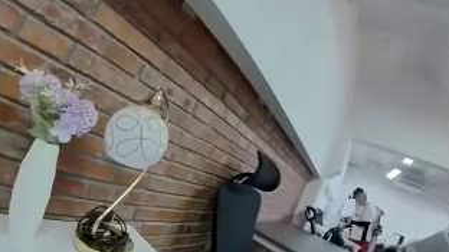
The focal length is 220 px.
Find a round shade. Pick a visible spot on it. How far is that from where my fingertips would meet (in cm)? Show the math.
Where the fingertips would meet: pixel (244, 249), depth ≈ 11.0 cm
Round shade: pixel (137, 130), depth ≈ 38.6 cm
Forward = object depth - fingertip depth = 38.6 - 11.0 = 27.6 cm
Right of the fingertips ≈ -17.9 cm
Down from the fingertips ≈ -8.9 cm
Distance = √(forward² + right² + down²) = √(27.6² + (-17.9)² + (-8.9)²) = 34.1 cm
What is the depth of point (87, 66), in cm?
43.7
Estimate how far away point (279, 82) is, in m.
0.93
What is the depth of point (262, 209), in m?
1.71
